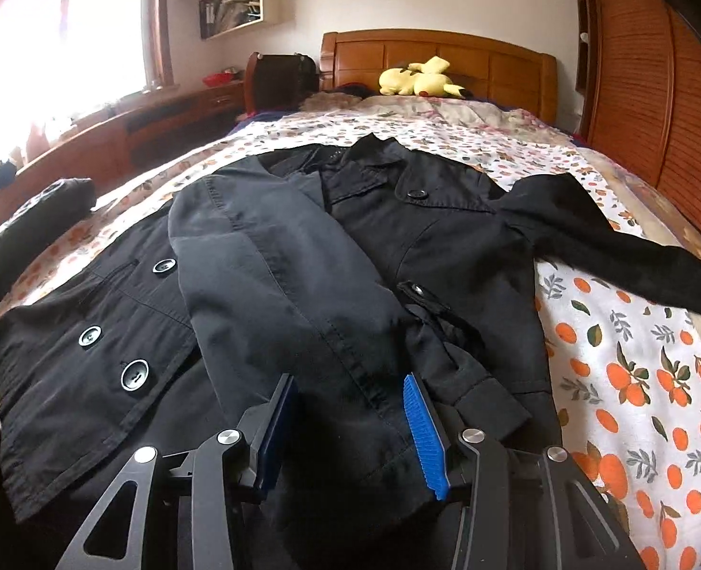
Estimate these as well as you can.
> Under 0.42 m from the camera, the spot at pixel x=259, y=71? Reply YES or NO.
NO.
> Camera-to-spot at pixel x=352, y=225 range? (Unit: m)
0.278 m.
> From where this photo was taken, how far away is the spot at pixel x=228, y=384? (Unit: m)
0.120 m.
